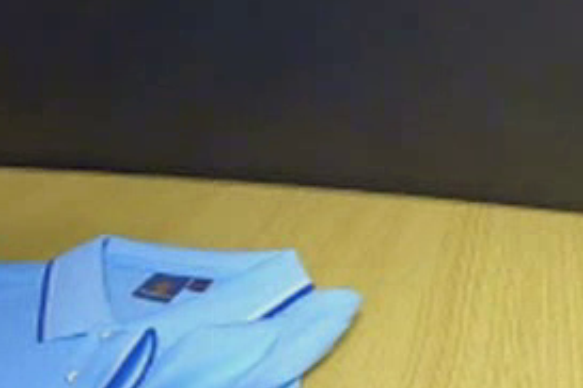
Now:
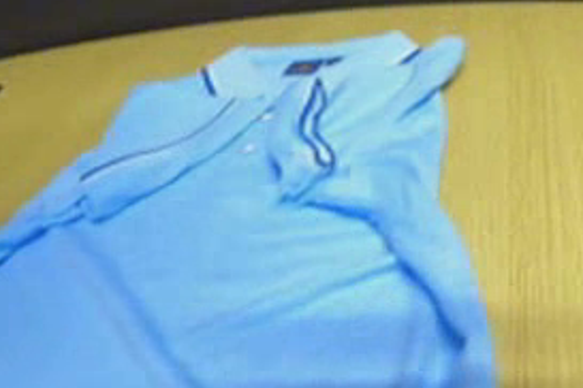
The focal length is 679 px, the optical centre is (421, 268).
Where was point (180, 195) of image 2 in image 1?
out of view
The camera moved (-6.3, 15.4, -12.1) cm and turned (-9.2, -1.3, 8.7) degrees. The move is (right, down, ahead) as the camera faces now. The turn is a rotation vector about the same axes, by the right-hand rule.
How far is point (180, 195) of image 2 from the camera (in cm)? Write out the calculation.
Match in image 1: out of view, so can't triangulate
Estimated depth ≈ 40.0 cm
